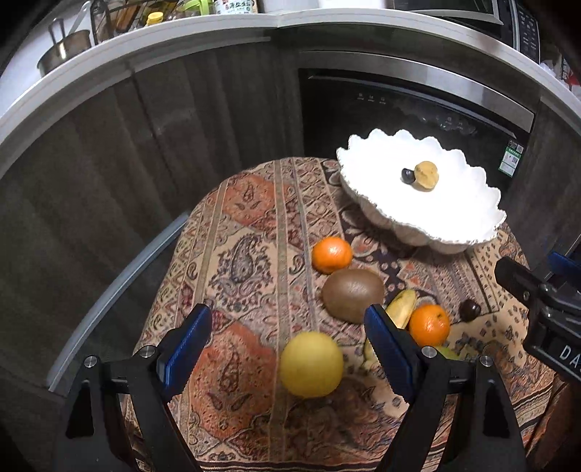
(1) Distance from camera: which is greater, the small dark fruit at pixel <407, 175> or the white scalloped bowl at pixel <453, 217>?
1) the small dark fruit 2) the white scalloped bowl
Solution: 1) the small dark fruit
(2) Assess if the table at pixel <232, 232> is at a larger distance from the camera than the kiwi at pixel <352, 295>.
1) Yes 2) No
Solution: 1) Yes
(3) closest to cam between the yellow round fruit at pixel <312, 364> and the yellow-brown fruit at pixel <426, 175>?
1) the yellow round fruit 2) the yellow-brown fruit
Solution: 1) the yellow round fruit
